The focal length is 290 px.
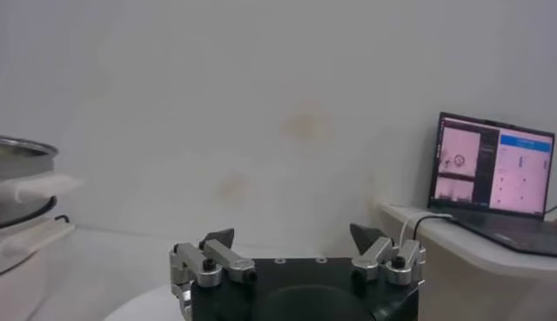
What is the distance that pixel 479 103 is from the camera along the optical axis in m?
0.770

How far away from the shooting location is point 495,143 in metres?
0.745

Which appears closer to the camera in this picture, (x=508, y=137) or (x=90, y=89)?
(x=90, y=89)

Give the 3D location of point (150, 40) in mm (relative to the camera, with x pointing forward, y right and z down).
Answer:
(663, -302, -291)

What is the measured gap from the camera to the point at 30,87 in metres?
0.648

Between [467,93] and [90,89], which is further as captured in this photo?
[467,93]

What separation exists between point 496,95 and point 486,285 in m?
0.507

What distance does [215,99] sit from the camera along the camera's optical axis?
683mm

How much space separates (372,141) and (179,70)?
0.507 metres

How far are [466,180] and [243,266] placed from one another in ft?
2.501

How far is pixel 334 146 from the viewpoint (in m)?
0.732

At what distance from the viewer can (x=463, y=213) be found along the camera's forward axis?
2.242ft

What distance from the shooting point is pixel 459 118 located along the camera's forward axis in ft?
2.419

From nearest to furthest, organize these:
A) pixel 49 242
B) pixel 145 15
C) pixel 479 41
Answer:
pixel 49 242 → pixel 145 15 → pixel 479 41

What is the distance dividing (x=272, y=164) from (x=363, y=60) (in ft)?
1.127

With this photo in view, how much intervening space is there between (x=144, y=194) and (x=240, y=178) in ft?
0.768

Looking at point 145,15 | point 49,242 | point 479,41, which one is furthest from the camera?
point 479,41

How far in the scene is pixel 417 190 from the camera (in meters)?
0.776

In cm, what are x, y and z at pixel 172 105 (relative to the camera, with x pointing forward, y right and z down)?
(67.4, -25.5, -14.3)

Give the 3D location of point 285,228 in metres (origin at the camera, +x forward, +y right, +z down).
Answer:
(0.743, 0.011, 0.160)

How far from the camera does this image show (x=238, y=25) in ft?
2.199

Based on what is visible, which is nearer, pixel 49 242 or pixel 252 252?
pixel 49 242

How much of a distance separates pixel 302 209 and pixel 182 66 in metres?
0.454
